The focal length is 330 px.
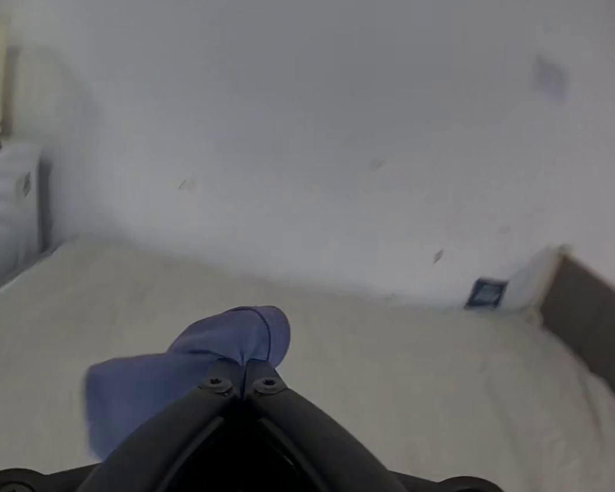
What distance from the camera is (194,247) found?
3.927 ft

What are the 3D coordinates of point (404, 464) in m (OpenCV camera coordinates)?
(0.210, 0.433, 0.565)

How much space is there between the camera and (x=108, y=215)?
3.747 feet

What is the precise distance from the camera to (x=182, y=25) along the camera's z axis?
90.6 cm

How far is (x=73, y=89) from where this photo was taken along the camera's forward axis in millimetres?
953

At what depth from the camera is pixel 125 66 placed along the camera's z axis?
94.1cm

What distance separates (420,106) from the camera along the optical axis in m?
1.047

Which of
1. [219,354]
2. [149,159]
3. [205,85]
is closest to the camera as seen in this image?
[219,354]

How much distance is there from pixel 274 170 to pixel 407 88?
54.4 cm

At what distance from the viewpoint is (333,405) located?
687 mm

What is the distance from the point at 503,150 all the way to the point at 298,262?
2.936ft

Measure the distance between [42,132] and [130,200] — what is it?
513mm

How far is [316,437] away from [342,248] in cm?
115.5

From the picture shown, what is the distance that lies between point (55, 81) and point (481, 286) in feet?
6.358

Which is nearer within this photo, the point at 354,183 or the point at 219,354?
the point at 219,354

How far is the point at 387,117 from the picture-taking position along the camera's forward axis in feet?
3.473

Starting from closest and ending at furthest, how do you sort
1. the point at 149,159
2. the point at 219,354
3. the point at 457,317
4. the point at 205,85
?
the point at 219,354 → the point at 205,85 → the point at 149,159 → the point at 457,317

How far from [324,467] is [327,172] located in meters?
1.100

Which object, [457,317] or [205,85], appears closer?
[205,85]

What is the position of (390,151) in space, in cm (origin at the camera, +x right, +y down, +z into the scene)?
(29.3, -31.8, 110.0)

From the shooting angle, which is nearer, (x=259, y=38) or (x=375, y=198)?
(x=259, y=38)

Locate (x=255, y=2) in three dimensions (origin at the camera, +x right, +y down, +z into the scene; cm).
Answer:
(-14.0, -80.6, 89.2)

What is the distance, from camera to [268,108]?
1.033 m
